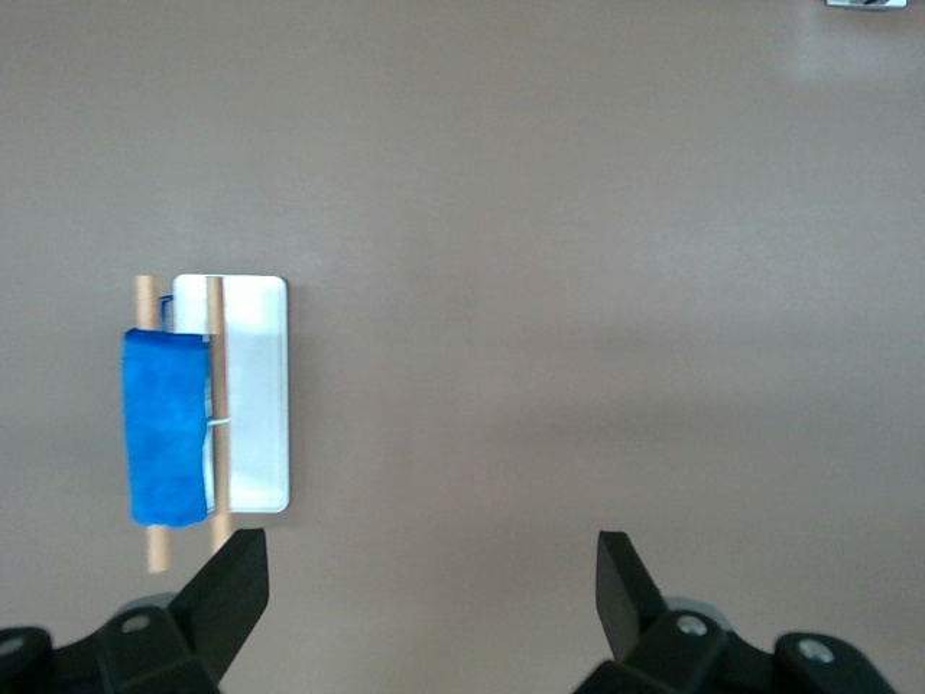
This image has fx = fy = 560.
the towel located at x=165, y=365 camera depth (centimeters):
42.2
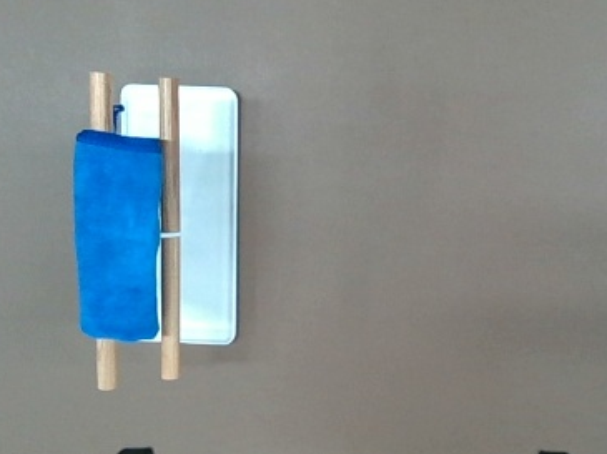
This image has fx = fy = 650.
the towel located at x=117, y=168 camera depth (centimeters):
46.1
